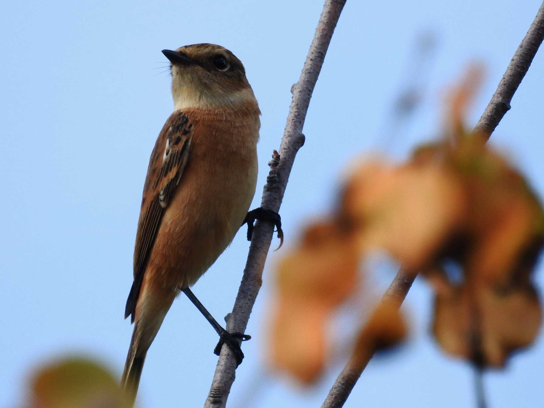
At what distance from the camera does the bird near <192, 193> appear (millimetres)? Leave out the unit.
284
So how far away from us is the point at <523, 234> in this picture (millimetres)? Leave out the unit.
122
How far is the point at <168, 237> away from the bird near <192, 193> (millimetres)? Leave out the unit.
17
Which lies at a shorter distance from the camera: the point at <461, 263> or the point at <168, 237>?
point at <461, 263>
